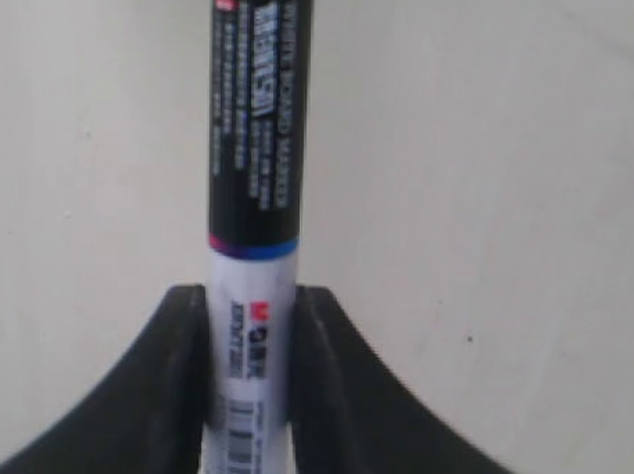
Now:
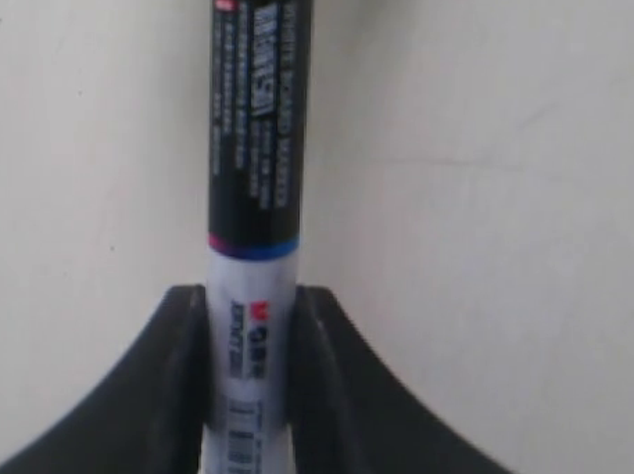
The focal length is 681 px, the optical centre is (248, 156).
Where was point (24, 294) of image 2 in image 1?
out of view
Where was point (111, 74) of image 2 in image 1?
out of view
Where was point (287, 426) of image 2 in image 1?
moved
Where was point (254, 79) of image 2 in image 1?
moved
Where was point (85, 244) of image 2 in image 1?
out of view
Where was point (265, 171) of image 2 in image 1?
moved
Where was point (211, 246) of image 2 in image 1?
moved
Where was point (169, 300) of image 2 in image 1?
on the gripper
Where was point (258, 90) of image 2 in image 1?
moved
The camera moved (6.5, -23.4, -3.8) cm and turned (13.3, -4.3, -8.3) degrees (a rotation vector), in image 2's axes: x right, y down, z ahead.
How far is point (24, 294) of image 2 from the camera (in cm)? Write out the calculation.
Match in image 1: out of view, so can't triangulate
Estimated depth: about 21.0 cm
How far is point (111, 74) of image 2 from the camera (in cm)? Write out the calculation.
Match in image 1: out of view, so can't triangulate
Estimated depth: about 18.0 cm
